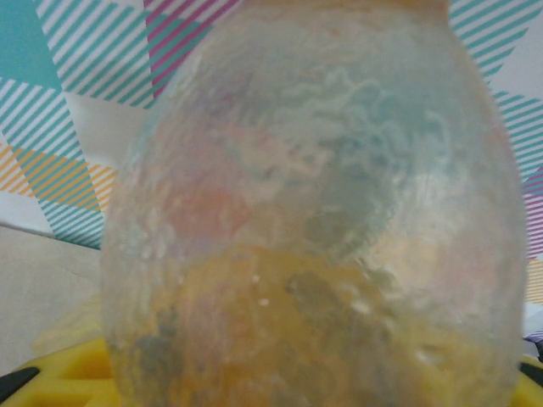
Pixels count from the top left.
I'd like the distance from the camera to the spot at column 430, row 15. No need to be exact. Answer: Close to 9 in.
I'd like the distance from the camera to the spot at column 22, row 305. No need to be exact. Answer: Close to 16 in.
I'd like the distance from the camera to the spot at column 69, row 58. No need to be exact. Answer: Close to 11 in.
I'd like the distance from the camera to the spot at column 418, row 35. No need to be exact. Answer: Close to 9 in.
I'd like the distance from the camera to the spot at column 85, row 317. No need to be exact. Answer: Close to 17 in.
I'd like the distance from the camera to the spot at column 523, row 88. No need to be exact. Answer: Close to 10 in.
